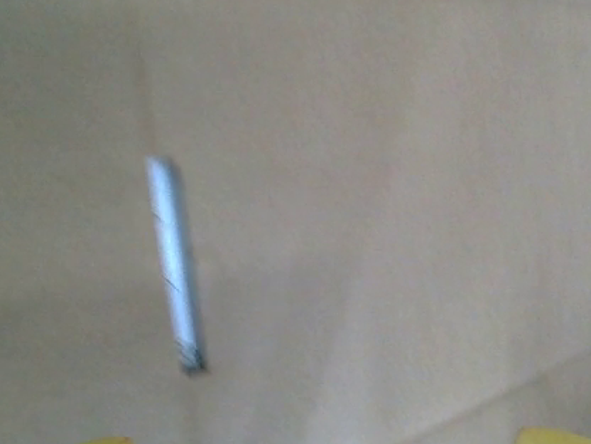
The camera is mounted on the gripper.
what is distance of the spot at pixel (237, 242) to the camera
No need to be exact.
16cm
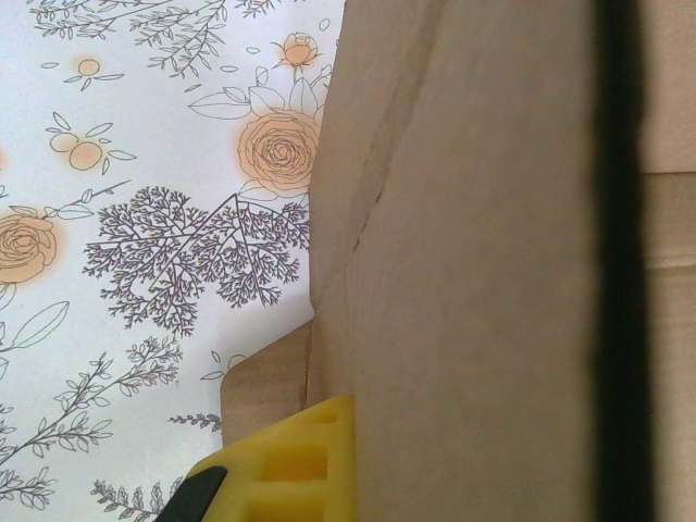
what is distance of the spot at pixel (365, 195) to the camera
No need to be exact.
9cm
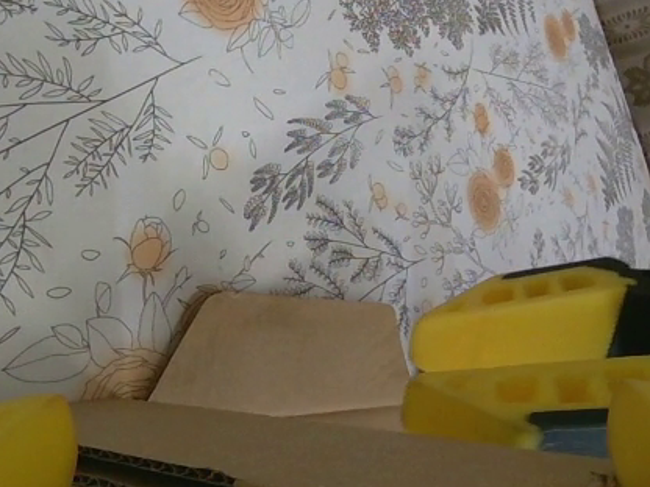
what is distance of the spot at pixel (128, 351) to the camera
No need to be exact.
20cm
